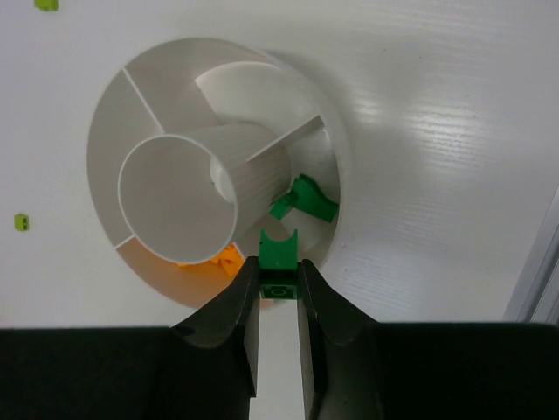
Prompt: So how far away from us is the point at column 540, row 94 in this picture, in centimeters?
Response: Roughly 20.5 centimeters.

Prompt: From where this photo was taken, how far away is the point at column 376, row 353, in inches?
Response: Somewhere near 1.4 inches.

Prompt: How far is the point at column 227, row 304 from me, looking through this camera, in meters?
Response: Roughly 0.092 meters from the viewpoint.

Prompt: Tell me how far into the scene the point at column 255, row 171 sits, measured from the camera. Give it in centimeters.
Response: Close to 17.3 centimeters.

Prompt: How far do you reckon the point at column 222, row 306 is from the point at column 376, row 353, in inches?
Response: Best guess: 2.4 inches.

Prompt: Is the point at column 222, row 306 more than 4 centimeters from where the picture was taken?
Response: yes

